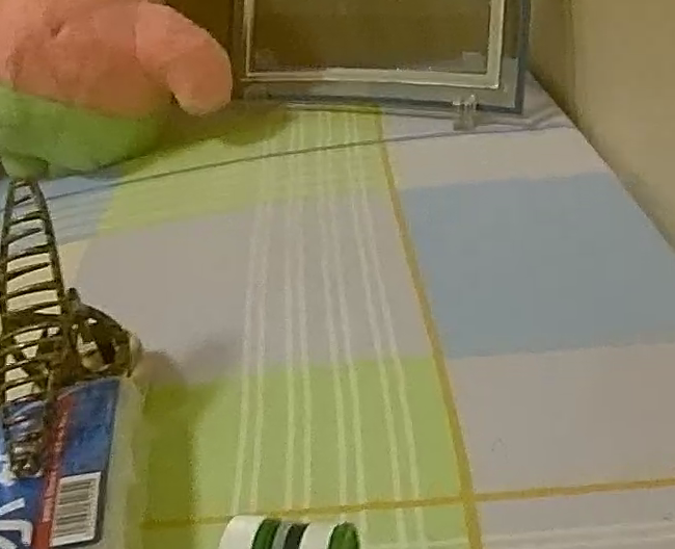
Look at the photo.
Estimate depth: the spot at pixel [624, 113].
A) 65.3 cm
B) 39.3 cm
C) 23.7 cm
B

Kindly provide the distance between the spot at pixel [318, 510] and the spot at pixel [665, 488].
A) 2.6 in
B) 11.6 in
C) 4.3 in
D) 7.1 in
C

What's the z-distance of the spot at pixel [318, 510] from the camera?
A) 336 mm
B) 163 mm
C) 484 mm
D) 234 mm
D

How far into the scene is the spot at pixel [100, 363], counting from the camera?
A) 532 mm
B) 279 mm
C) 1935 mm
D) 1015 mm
B

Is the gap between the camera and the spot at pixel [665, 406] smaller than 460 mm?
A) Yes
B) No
A

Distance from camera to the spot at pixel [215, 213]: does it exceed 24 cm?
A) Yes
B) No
A

